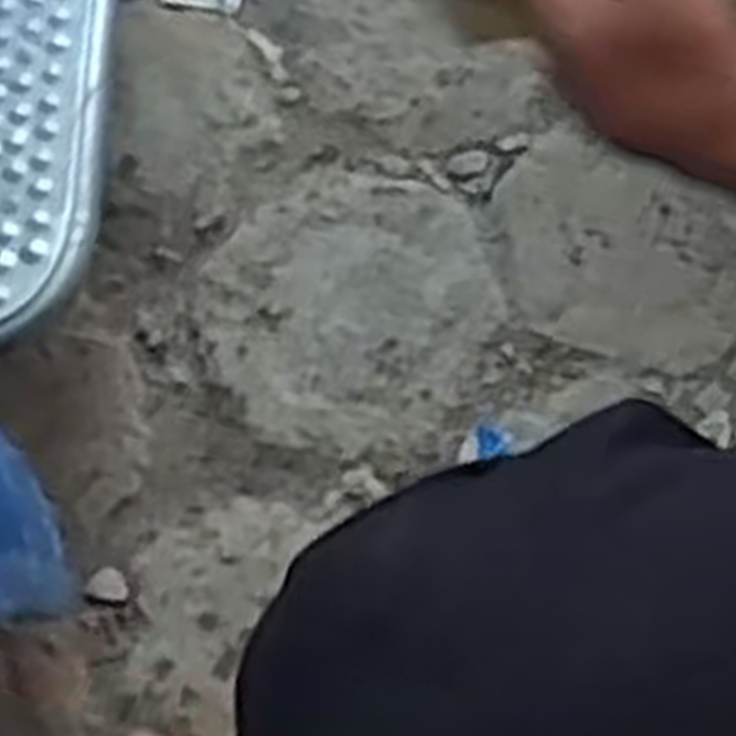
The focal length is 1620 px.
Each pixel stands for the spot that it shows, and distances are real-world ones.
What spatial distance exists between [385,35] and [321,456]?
29.1 cm

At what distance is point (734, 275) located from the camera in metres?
1.022

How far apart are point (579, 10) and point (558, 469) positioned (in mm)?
174

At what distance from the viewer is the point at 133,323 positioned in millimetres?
1062

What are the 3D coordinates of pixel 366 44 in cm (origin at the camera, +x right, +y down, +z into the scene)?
(0.0, -21.9, 109.3)

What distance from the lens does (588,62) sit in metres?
0.584

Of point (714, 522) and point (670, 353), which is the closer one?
point (714, 522)

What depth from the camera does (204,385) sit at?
1041 mm

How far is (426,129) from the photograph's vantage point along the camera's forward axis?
1.075 m

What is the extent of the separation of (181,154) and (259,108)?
0.202ft

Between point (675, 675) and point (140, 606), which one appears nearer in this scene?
point (675, 675)

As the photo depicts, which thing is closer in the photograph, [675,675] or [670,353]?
[675,675]

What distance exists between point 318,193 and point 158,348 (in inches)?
5.68

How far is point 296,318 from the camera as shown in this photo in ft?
3.407

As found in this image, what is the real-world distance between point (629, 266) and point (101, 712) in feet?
1.391

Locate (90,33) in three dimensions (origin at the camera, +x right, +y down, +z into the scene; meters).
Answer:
(-0.146, -0.177, 0.866)

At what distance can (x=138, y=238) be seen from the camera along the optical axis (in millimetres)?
1070

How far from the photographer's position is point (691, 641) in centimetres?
46.6

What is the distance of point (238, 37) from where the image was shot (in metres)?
1.099

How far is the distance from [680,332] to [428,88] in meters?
0.235

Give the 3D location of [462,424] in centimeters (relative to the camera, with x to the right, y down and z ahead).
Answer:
(6.0, 3.5, 101.7)
